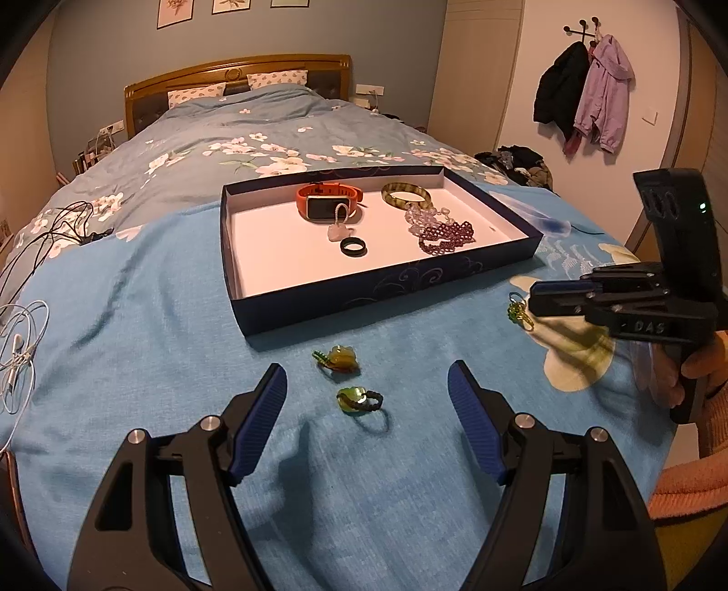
[request] How far into the scene is the point at [329, 413], counting from the camera? Measure in centimeters. Leave out the unit.
[reply] 13.7
[request] depth check: the point at [455, 466] vs the point at [220, 95], which is farther
[reply] point at [220, 95]
[request] depth of the point at [544, 438]
Measure in centimeters. Leave out the unit.
[reply] 6.2
[request] Which object lies further away from the lens, the point at [302, 132] or the point at [481, 319]?
[reply] point at [302, 132]
[request] Camera-to-point at [275, 468] range? Measure in centimeters. Leave out the unit.
[reply] 11.0
